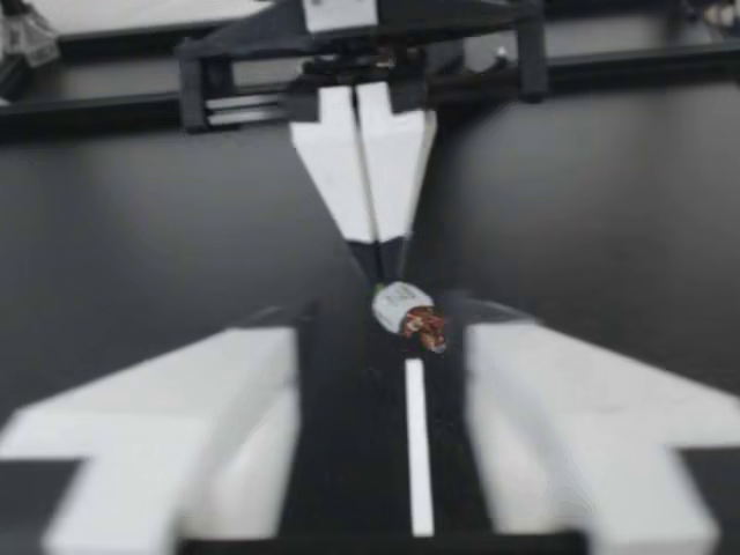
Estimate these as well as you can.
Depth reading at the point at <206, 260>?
54 centimeters
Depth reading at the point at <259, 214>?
58 centimeters
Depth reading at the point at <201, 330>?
49 centimeters
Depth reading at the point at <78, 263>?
55 centimeters
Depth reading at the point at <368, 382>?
44 centimeters
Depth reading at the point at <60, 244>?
57 centimeters
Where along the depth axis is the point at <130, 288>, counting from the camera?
52 centimeters
